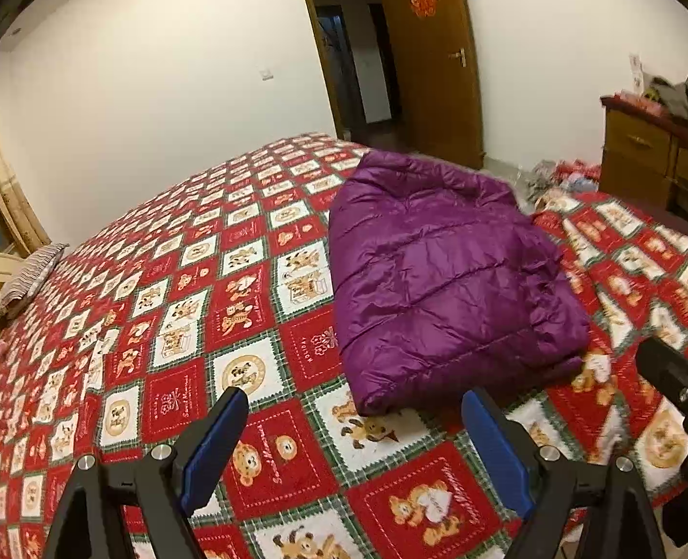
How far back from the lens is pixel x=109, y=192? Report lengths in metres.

1.526 metres

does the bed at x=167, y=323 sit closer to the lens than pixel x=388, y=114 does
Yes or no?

yes

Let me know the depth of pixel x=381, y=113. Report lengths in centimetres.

303.3 centimetres

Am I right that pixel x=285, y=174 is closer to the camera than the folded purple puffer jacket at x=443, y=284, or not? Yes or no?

no

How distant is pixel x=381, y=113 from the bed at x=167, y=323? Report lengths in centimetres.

337.8 centimetres

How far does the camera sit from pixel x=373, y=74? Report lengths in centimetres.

275.4 centimetres

